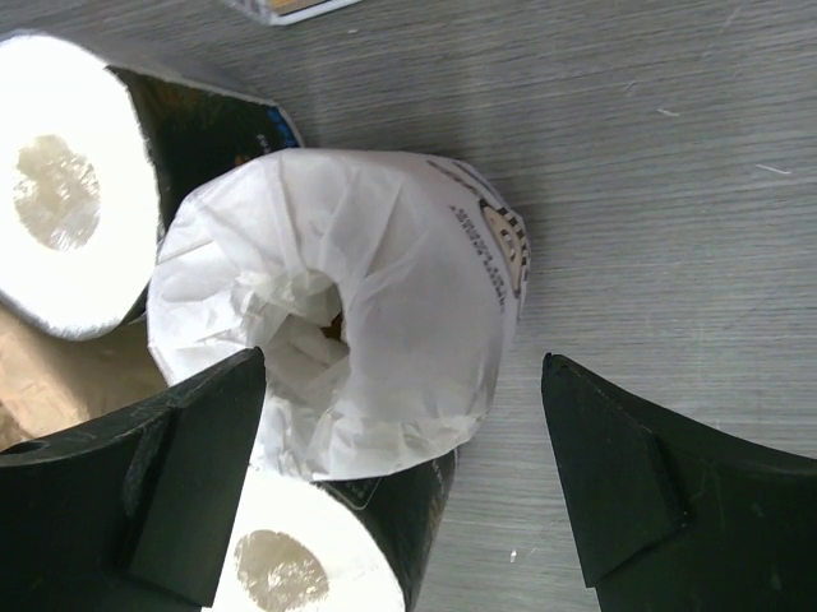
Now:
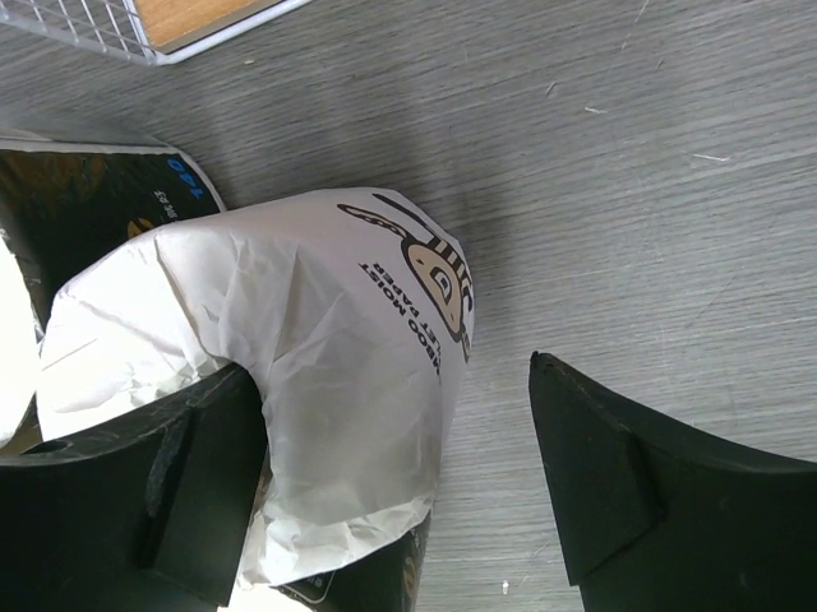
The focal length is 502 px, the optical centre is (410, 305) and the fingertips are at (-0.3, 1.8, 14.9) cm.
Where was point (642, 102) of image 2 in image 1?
[714, 110]
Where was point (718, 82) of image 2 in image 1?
[791, 98]
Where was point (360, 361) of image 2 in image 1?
[442, 286]
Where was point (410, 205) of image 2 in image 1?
[482, 178]
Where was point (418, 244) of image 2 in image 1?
[490, 207]
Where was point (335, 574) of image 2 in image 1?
[379, 483]
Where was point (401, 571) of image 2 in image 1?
[428, 508]
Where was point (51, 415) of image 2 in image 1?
[159, 302]
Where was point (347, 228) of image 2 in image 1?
[438, 178]
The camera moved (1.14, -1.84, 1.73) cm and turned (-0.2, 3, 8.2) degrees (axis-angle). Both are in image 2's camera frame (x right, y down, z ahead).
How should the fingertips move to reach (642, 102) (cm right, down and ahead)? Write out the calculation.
Same point in image 1: (714, 110)
Lens distortion: small
Corrected for the turn = (714, 110) rotated by (0.2, -3, -8.2) degrees = (650, 75)
Shift in y = 75 - 102 = -27 px
Pixels from centre = 75 - 305 = -230 px
Depth = (focal length × move down - pixels from centre × move ahead) / shift = (502 × (-1.84) - (-230) × 1.73) / (-27) = (-923.68 - (-397.9)) / (-27) = -525.78 / (-27) = 19.5 cm
Right of the camera = (x - centre x) × depth / focal length = (642 - 410) × 19.5 / 502 = 9.0 cm
Down from the camera = (y - centre y) × depth / focal length = (102 - 305) × 19.5 / 502 = -7.9 cm
Offset = (right, down, depth) - fingertips = (9.0, -7.9, 19.5) - (-0.3, 1.8, 14.9) = (9.3, -9.7, 4.6) cm
Between the fingers? no
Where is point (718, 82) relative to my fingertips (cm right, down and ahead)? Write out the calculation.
Same point in image 1: (791, 98)
Lens distortion: small
Corrected for the turn = (791, 98) rotated by (0.2, -3, -8.2) degrees = (720, 55)
Shift in y = 55 - 82 = -27 px
Pixels from centre = 55 - 305 = -250 px
Depth = (focal length × move down - pixels from centre × move ahead) / shift = (502 × (-1.84) - (-250) × 1.73) / (-27) = (-923.68 - (-432.5)) / (-27) = -491.18 / (-27) = 18.2 cm
Right of the camera ≈ 11.3 cm
Down from the camera ≈ -8.2 cm
Offset = (right, down, depth) - fingertips = (11.3, -8.2, 18.2) - (-0.3, 1.8, 14.9) = (11.6, -10.0, 3.3) cm
Between the fingers? no
